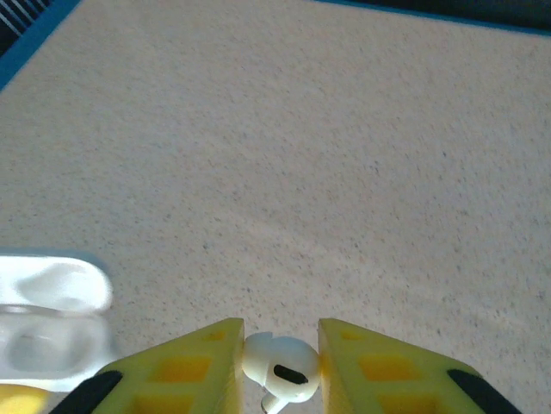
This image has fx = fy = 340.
Give the depth of the surface at (498,400) relative to the camera. Measure in centimetres. Roughly is fine. -> 5 cm
How far from the camera would you say the white earbud at pixel (279,364) is, in centimetres? Roughly is fine. -> 8 cm
I'd like to know the distance between the white earbud at pixel (279,364) and the surface at (168,178). Measure in centimetres. Roughly is fine. -> 38 cm
Give me the depth of the surface at (524,147). Measure in centimetres. Roughly is fine. -> 38 cm
How far away from the viewer does the surface at (104,235) sit, in centimetres? Roughly is fine. -> 41 cm
What's the z-distance of the surface at (467,208) from the camera, in centimetres? Roughly is fine. -> 36 cm
Depth to the surface at (59,148), please. Measure in centimetres. Roughly is fine. -> 48 cm
